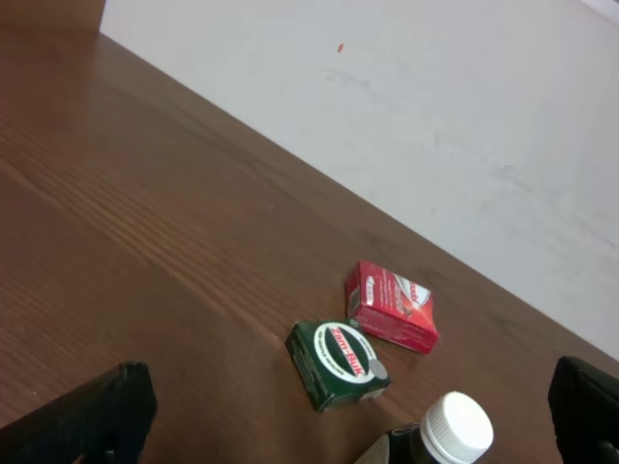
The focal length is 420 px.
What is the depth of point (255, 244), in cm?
41.9
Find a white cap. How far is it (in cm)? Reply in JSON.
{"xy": [455, 427], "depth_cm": 19.2}
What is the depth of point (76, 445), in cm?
7.0
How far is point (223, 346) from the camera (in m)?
0.303
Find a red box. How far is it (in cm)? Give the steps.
Location: (388, 302)
Edges: (346, 286), (434, 328)
Apparent size = √((434 - 346)² + (328 - 286)²) = 98 px
True size ≈ 9.3 cm
Distance from the camera = focal length × true size / apparent size = 420 × 9.3 / 98 = 39.9 cm
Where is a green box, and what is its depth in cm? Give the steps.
Location: (343, 373)
Edges: (320, 322), (355, 401)
Apparent size = √((355 - 320)² + (401 - 322)²) = 86 px
True size ≈ 6.3 cm
Distance from the camera = focal length × true size / apparent size = 420 × 6.3 / 86 = 30.8 cm
